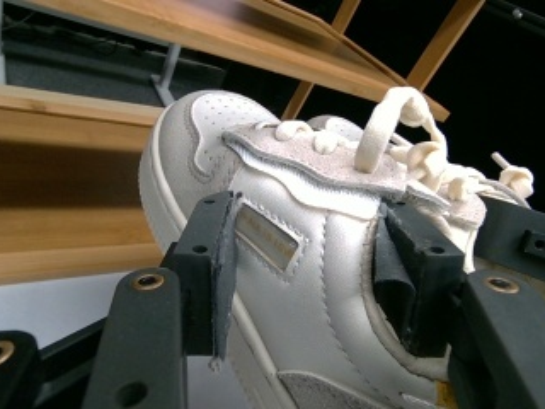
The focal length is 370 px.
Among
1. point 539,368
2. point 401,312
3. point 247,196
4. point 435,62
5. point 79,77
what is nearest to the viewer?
point 539,368

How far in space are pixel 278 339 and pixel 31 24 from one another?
7.716ft

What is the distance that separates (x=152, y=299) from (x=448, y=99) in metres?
1.232

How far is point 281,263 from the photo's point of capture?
0.092 m

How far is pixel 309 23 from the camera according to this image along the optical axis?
16.43 inches

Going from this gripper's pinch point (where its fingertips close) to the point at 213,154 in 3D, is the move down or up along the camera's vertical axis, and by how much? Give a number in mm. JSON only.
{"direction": "up", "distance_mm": 23}

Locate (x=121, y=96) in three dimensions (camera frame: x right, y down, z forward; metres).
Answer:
(-0.736, -0.528, 1.781)

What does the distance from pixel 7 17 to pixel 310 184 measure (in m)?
2.233

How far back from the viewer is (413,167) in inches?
4.81

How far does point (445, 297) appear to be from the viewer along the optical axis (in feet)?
0.239

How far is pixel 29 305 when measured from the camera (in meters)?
0.234

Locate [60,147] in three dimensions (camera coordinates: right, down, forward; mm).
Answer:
(-205, -55, 351)

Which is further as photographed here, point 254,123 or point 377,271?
point 254,123

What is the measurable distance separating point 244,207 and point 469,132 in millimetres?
1157

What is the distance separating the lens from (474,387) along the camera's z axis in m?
0.064

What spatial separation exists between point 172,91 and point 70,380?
208.4cm

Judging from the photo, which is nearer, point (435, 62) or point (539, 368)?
point (539, 368)

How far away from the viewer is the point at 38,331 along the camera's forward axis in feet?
0.740

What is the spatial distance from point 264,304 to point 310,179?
34 mm

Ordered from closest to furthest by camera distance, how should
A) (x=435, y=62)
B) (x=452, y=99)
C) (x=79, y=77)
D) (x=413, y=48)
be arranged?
(x=435, y=62)
(x=452, y=99)
(x=413, y=48)
(x=79, y=77)

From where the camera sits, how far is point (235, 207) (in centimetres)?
10.1

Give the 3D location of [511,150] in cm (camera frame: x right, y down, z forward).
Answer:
(65.4, -14.7, 101.1)

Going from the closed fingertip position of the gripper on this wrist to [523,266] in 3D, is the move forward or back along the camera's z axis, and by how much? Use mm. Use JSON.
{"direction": "forward", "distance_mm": 21}

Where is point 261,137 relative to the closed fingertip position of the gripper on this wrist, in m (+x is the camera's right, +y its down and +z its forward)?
(-0.013, -0.027, 0.002)

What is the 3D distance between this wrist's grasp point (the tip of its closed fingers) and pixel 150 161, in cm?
6.2

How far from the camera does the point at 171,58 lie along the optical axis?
1.875 metres

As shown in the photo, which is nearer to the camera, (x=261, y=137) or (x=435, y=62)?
(x=261, y=137)
